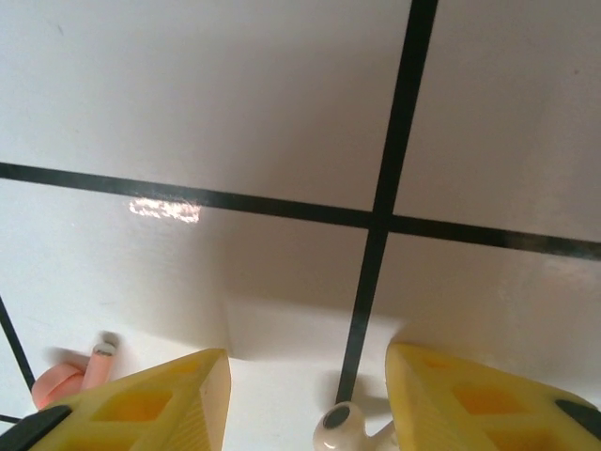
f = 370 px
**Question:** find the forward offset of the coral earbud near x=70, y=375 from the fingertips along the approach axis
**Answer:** 0.4 inches

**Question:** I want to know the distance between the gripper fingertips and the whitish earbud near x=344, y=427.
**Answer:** 0.6 inches

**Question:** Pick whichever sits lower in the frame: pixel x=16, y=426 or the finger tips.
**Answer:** pixel x=16, y=426

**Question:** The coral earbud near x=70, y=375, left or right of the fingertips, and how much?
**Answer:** 2.7 inches left

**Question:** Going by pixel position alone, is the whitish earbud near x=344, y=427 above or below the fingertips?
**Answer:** below

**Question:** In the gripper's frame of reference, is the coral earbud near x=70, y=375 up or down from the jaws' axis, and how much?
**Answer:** 0.6 inches down

